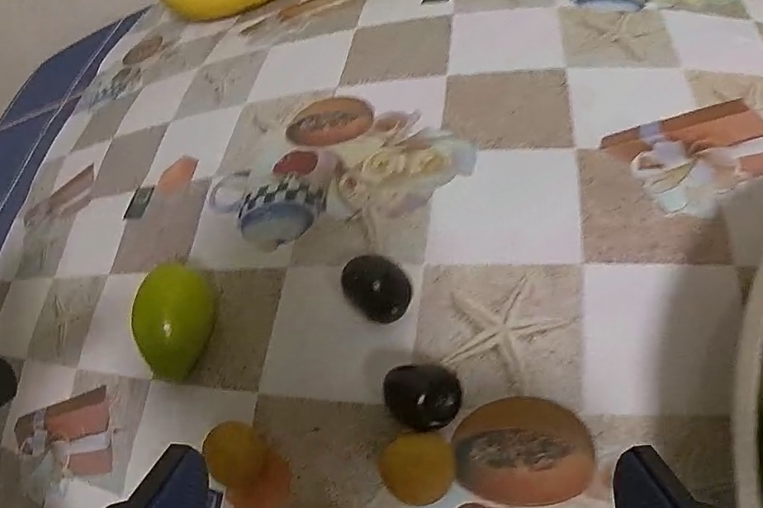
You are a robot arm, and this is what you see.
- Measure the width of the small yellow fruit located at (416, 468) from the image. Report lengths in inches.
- The small yellow fruit located at (416, 468): about 1.0in.
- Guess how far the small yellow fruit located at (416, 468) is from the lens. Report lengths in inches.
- 6.3in, roughly.
